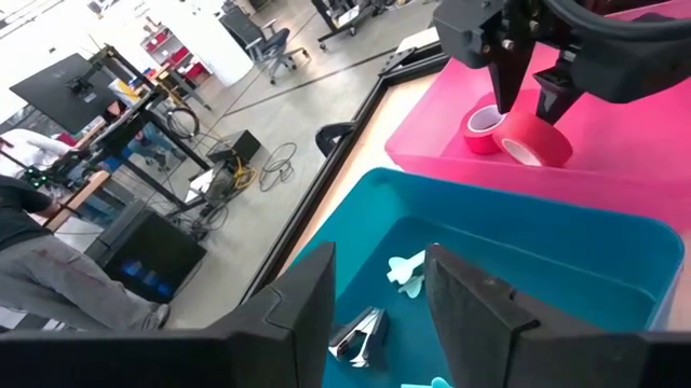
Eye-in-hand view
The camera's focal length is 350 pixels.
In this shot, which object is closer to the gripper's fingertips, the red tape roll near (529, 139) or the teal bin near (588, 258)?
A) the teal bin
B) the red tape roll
A
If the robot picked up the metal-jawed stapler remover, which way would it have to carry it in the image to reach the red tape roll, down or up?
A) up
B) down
A
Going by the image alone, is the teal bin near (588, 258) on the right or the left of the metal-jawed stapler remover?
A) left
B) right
B
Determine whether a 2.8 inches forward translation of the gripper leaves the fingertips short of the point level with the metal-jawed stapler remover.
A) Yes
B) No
A
